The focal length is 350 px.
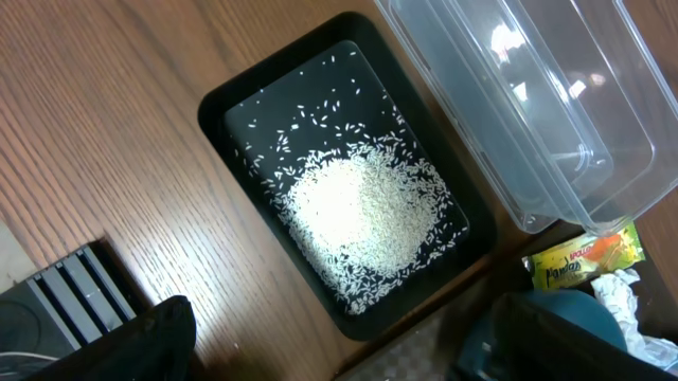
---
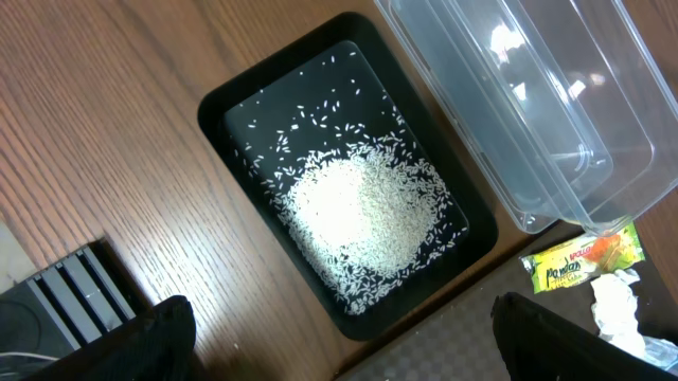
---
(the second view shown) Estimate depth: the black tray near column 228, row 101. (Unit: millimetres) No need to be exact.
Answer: 332mm.
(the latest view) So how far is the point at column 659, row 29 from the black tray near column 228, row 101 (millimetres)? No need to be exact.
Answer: 515mm.
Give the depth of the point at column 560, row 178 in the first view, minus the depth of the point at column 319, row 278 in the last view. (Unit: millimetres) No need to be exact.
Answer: -71mm.
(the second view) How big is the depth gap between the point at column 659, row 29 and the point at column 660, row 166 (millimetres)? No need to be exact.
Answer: 102mm.
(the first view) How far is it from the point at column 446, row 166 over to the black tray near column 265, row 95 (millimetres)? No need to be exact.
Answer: 201mm.
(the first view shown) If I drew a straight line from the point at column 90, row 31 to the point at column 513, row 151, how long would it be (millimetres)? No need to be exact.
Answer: 412mm.
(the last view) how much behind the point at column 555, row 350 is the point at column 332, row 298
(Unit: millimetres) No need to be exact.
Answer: 283mm.
